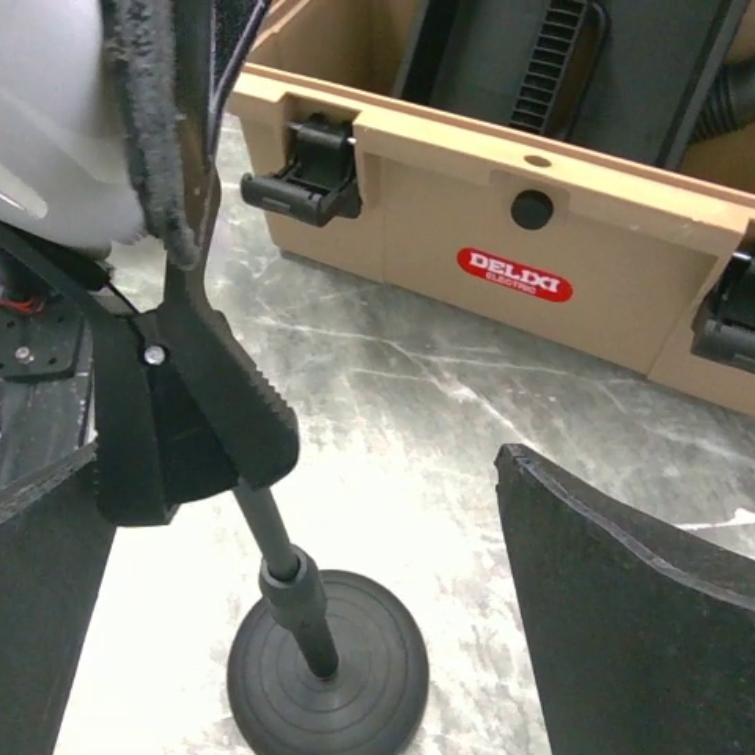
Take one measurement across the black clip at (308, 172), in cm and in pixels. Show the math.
Actual span ~ 6.9 cm
Endpoints: (241, 181), (354, 166)
Span in pixels = sqrt((354 - 241)**2 + (181 - 166)**2) = 114 px
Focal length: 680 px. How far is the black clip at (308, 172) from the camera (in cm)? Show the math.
Depth = focal length * actual span / span in pixels = 680 * 6.9 / 114 = 41.2 cm
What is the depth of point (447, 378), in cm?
48.7
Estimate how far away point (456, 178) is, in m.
0.378
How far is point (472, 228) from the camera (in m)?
0.430
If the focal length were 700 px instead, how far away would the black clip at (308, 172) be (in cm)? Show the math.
Depth = focal length * actual span / span in pixels = 700 * 6.9 / 114 = 42.4 cm
